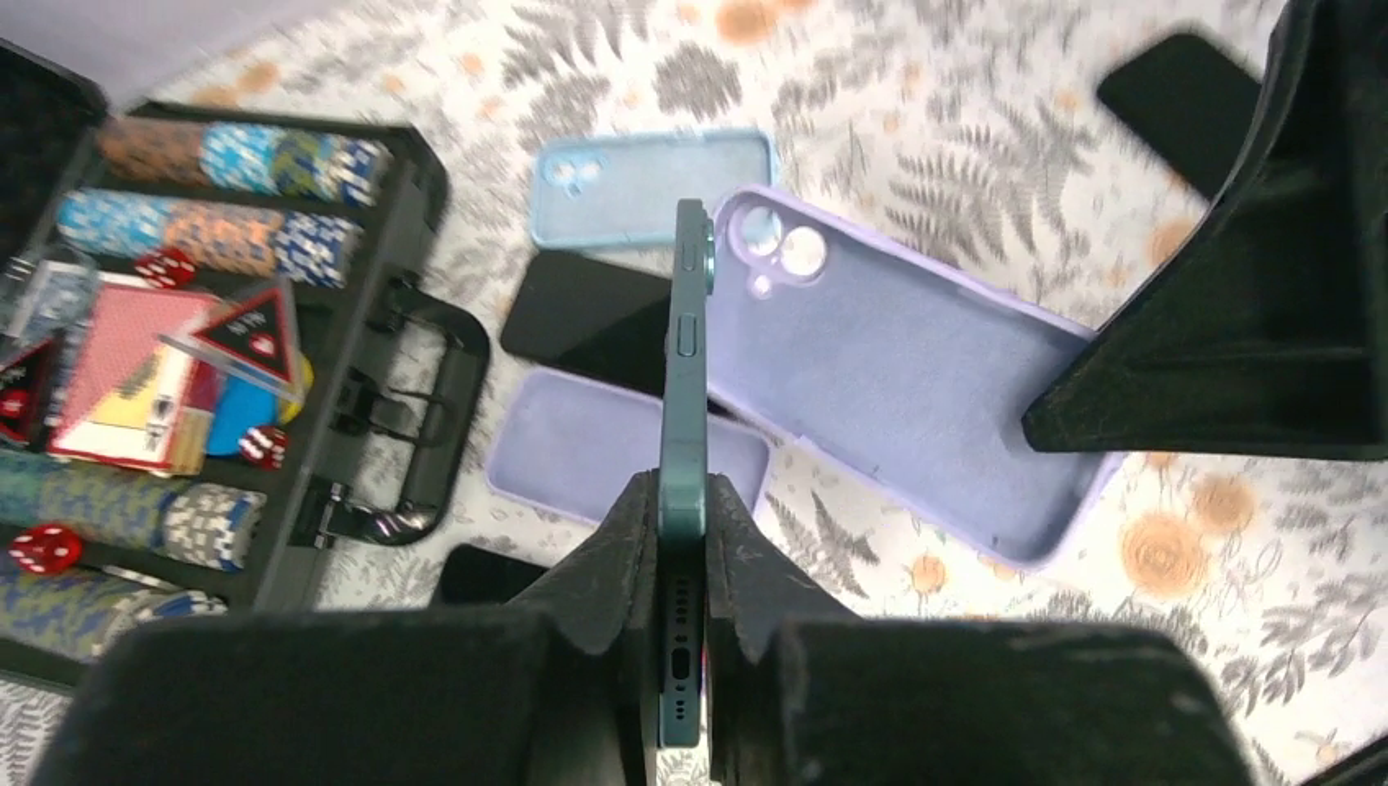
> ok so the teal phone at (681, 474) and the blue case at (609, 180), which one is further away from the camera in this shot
The blue case.
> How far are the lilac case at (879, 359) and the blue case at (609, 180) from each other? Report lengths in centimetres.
27.2 cm.
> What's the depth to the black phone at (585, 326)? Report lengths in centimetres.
41.0 cm.
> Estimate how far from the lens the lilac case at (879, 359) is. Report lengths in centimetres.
23.3 cm.
